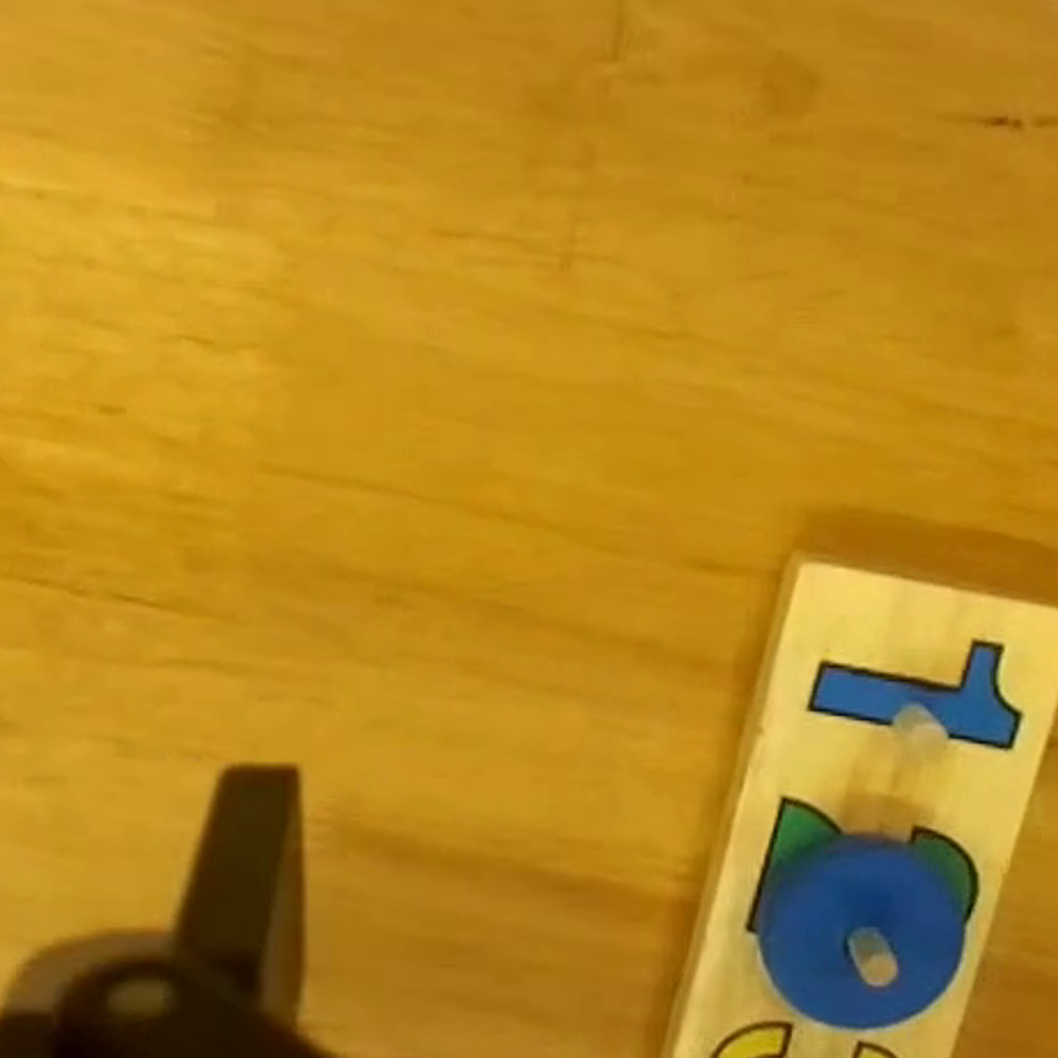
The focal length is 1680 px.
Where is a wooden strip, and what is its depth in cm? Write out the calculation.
Pixel: (889, 744)
Endpoints: (710, 874), (988, 946)
Apparent span = √((988 − 710)² + (946 − 874)²) = 287 px
Actual span ≈ 5.8 cm
Depth = focal length × actual span ÷ apparent span = 1680 × 5.8 ÷ 287 = 34.0 cm
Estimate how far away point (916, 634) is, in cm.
31.6
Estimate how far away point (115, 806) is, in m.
0.33
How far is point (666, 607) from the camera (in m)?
0.32
